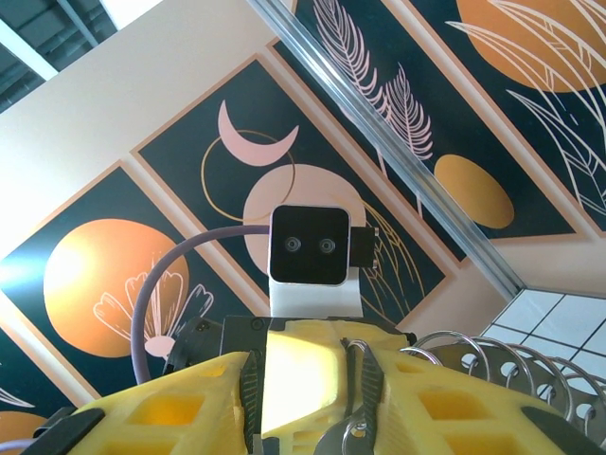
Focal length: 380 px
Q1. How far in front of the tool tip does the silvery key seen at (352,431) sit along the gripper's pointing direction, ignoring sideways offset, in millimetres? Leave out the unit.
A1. 6

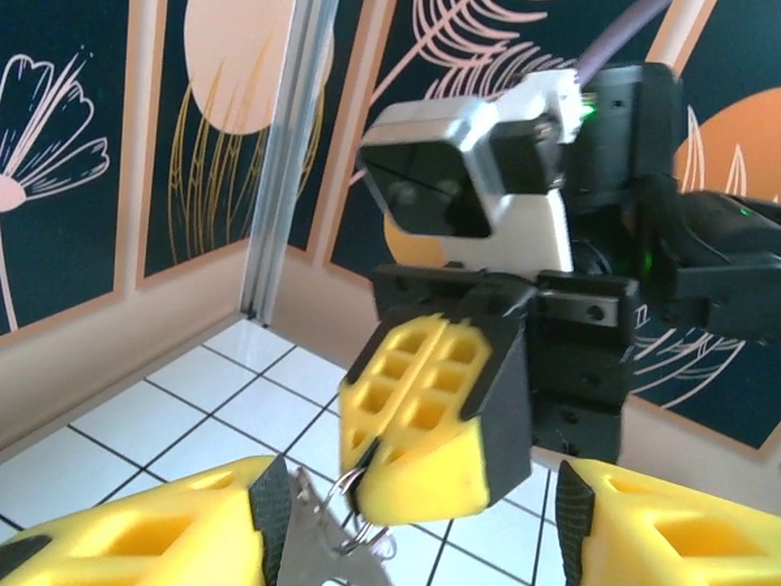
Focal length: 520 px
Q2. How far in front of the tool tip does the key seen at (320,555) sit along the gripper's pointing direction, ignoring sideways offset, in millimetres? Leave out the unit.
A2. 27

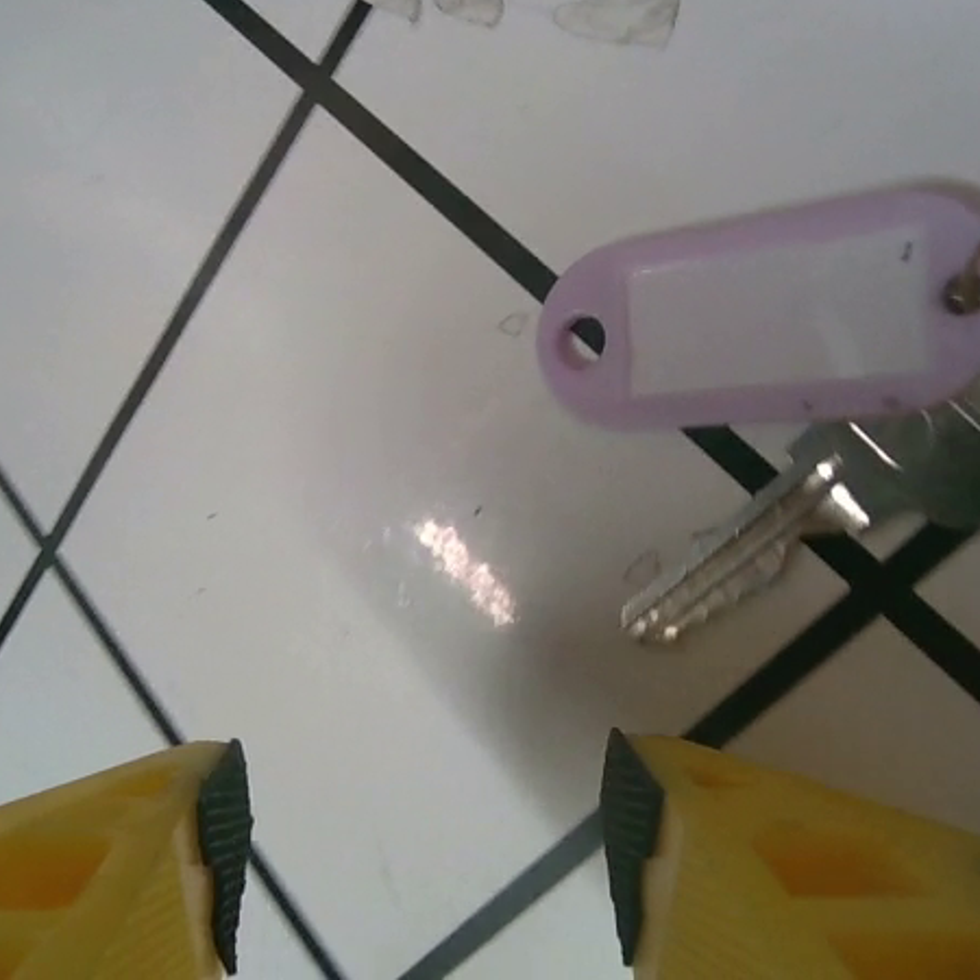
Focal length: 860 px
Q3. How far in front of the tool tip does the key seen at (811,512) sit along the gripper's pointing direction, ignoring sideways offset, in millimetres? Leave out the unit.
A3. 13

